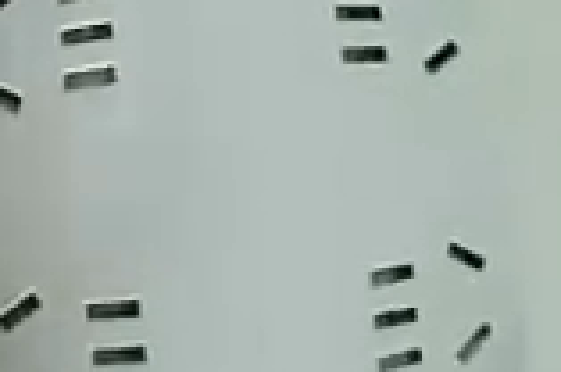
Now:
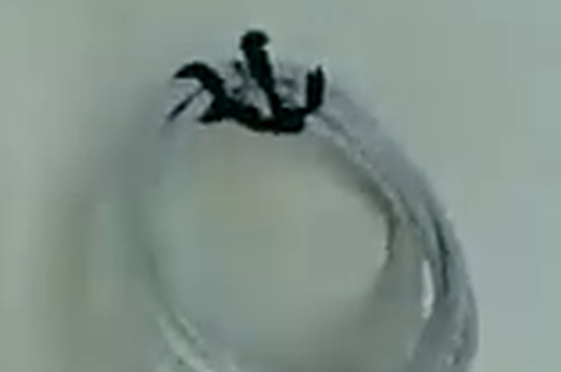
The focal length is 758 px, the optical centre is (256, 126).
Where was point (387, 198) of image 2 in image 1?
out of view
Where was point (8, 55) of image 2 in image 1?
out of view
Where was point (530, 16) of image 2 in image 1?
out of view
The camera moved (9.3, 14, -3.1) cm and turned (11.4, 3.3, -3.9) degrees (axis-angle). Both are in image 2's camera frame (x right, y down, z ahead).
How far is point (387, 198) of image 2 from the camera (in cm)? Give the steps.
In image 1: out of view, so can't triangulate
Estimated depth ~ 15.5 cm
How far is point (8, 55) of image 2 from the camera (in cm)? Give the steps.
In image 1: out of view, so can't triangulate
Estimated depth ~ 14.6 cm
